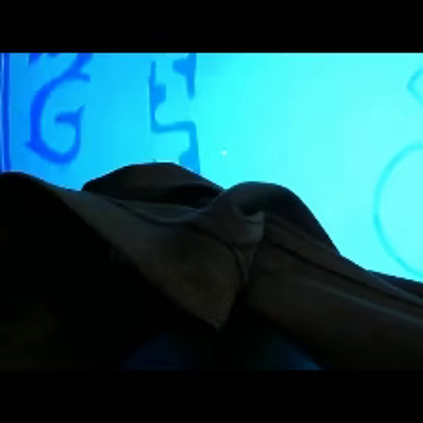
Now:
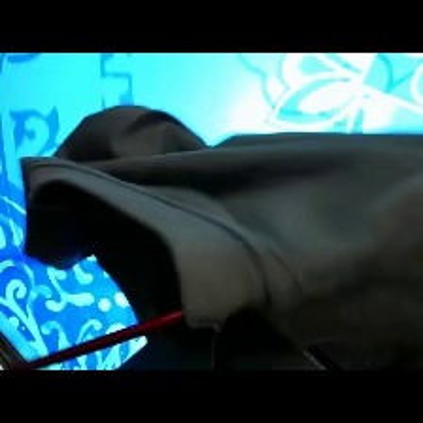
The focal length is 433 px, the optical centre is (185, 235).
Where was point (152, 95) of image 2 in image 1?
[223, 107]
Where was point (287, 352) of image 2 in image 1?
on the gripper
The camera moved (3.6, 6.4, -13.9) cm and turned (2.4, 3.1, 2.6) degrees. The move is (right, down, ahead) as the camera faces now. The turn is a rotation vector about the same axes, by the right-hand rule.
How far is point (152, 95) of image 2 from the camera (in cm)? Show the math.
Same point in image 1: (223, 107)
Lens distortion: small
Without the rotation = (223, 107) rotated by (-2.4, -3.1, -2.6) degrees = (194, 126)
Parallax in x = 194 - 152 = 42 px
Pixels from centre = 194 - 185 = 9 px
Depth = (focal length · move right - pixels from centre · move ahead) / parallax = (433 · 3.6 - 9 · (-13.9)) / 42 = (1558.8 - (-125.1)) / 42 = 1683.9 / 42 = 40.1 cm
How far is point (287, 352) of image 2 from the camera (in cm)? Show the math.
Same point in image 1: it moves with the camera, so can't triangulate
Depth ≈ 11.3 cm
